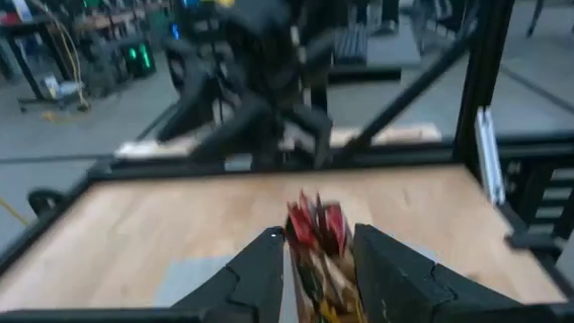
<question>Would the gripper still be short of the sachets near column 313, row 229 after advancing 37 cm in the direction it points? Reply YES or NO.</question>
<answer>NO</answer>
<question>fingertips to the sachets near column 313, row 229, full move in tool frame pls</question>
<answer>right by 2.0 cm, down by 12.4 cm and forward by 22.5 cm</answer>
